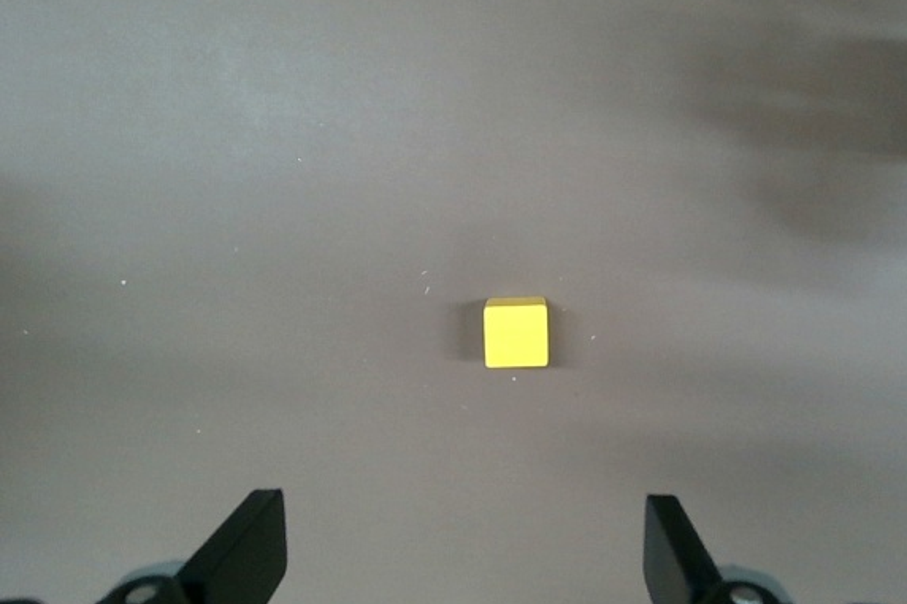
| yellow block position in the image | (516, 333) |
